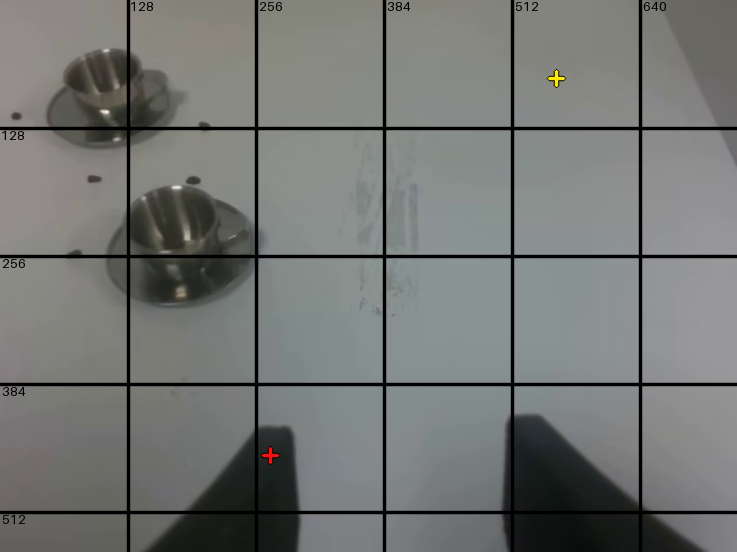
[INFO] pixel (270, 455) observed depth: 4.0 in
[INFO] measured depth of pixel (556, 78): 22.8 in
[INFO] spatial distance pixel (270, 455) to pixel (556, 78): 21.2 in
